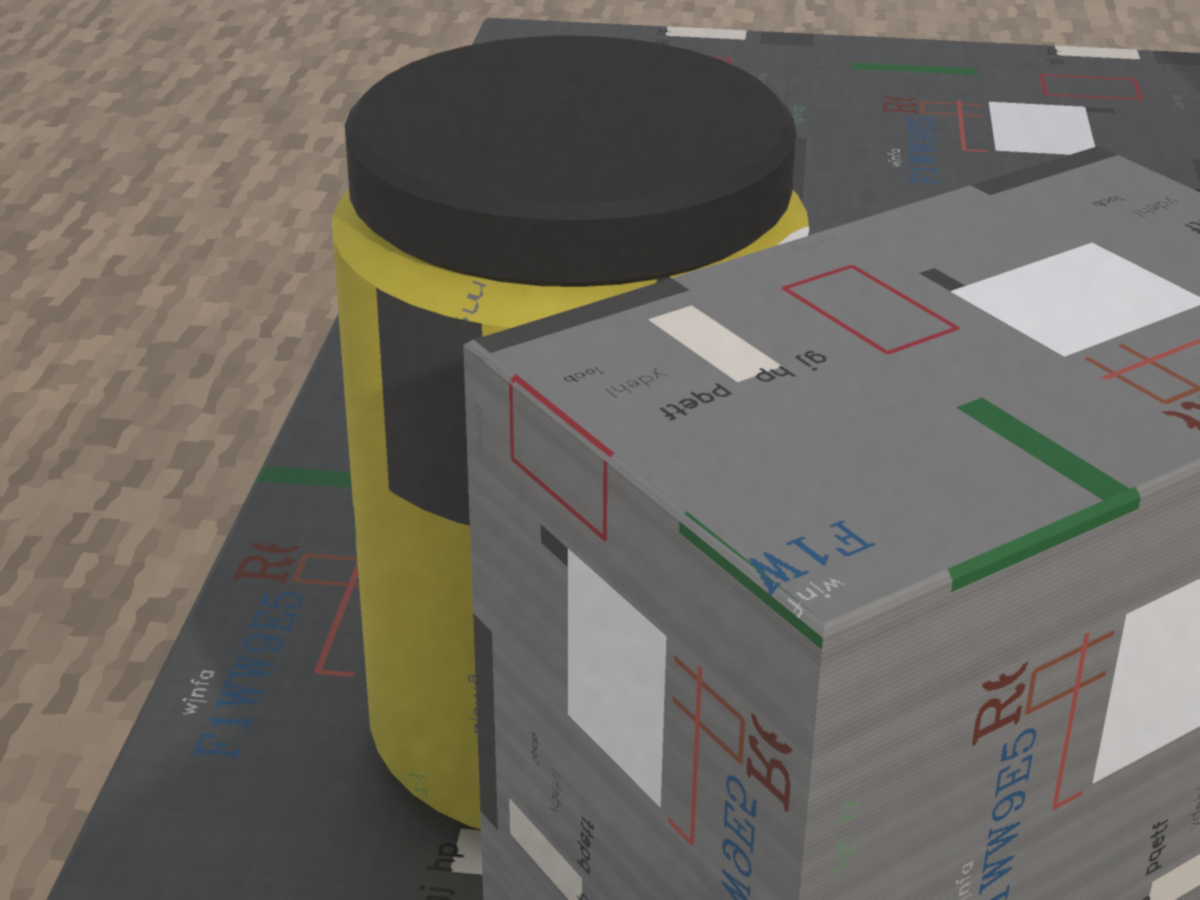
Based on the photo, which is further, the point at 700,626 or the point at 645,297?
the point at 645,297

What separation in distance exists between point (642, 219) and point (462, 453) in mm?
53

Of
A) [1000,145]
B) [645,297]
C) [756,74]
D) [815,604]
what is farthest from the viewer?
[756,74]

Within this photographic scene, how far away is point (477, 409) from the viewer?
0.666 ft

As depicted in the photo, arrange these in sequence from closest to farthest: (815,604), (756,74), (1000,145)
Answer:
(815,604), (1000,145), (756,74)

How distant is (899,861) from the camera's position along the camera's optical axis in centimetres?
18.3

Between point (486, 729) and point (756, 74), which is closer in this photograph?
point (486, 729)

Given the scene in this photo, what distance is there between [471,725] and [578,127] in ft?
0.371

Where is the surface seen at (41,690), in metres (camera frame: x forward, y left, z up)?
(1.866, 0.556, -0.239)

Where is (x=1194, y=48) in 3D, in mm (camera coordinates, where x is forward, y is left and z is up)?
(3398, -1077, 727)

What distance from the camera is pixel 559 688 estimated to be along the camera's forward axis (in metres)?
0.207

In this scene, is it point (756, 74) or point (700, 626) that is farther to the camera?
point (756, 74)

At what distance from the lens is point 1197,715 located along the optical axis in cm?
20.5

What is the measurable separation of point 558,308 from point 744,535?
0.449 ft

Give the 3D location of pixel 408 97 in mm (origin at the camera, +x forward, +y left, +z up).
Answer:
(331, 34, 62)

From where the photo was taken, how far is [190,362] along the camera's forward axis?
2.416 meters

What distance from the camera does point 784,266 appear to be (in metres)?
0.215

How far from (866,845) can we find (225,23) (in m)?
3.467

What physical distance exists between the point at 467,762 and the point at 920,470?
195mm

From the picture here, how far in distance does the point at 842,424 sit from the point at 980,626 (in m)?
0.026

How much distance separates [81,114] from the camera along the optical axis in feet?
10.172

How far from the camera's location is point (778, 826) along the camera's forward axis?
0.175 meters

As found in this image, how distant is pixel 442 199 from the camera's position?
29.9cm
